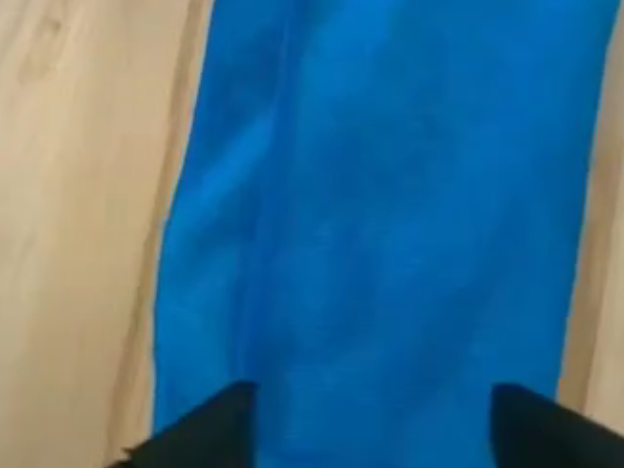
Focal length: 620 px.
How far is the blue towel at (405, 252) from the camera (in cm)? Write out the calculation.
Physical span ~ 12.2 cm
Edges: (173, 212), (571, 282)
Span in the image = sqrt((571 - 173)**2 + (282 - 212)**2) = 404 px
Distance = focal length * physical span / span in the image = 620 * 12.2 / 404 = 18.7 cm
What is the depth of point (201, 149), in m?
0.183
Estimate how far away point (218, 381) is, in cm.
17.7
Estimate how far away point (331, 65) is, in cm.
18.6
